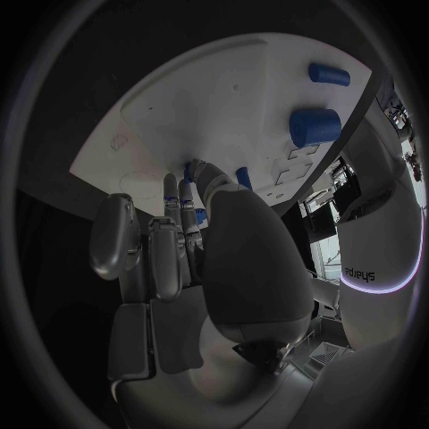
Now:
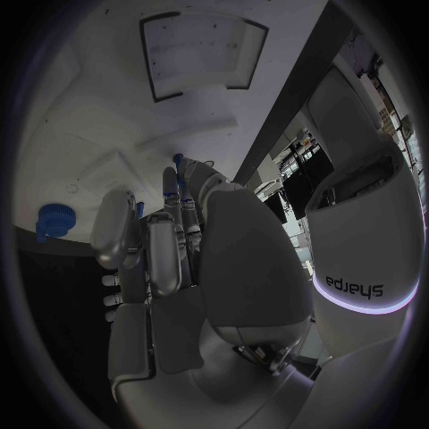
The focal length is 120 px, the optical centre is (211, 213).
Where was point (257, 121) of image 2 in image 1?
[308, 173]
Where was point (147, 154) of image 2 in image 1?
[260, 192]
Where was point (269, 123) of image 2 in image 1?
[315, 171]
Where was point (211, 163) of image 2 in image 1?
[283, 193]
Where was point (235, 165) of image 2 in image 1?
[294, 191]
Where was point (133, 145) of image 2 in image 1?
[256, 189]
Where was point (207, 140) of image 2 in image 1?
[284, 186]
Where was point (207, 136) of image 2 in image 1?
[285, 185]
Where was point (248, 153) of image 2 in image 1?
[303, 184]
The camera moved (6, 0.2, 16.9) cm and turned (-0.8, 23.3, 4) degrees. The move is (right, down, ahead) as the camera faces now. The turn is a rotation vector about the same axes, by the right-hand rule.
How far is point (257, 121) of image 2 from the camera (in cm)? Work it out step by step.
Same point in image 1: (308, 173)
Lens distortion: too large to triangulate
Estimated depth: about 13.3 cm
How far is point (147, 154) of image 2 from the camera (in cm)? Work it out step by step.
Same point in image 1: (260, 192)
Lens distortion: too large to triangulate
Estimated depth: about 10.5 cm
